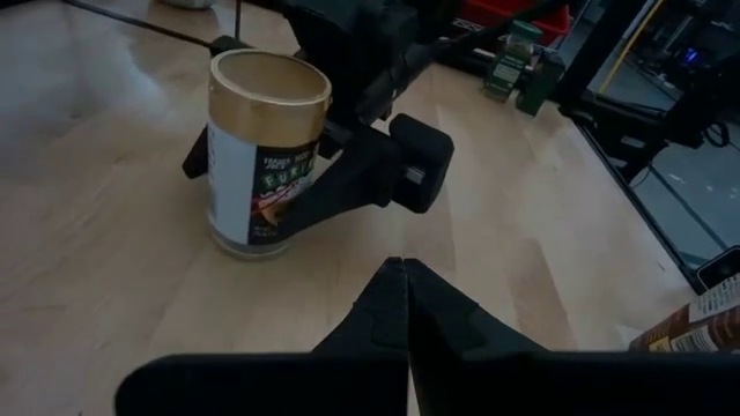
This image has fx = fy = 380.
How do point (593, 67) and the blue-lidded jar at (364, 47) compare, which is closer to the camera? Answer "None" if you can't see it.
None
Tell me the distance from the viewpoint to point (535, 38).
approximately 52.7 centimetres
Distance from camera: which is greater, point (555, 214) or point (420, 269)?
point (555, 214)
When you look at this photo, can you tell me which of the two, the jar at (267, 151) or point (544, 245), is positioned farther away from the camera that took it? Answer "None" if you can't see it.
point (544, 245)
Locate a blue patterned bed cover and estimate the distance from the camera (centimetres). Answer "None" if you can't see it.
None
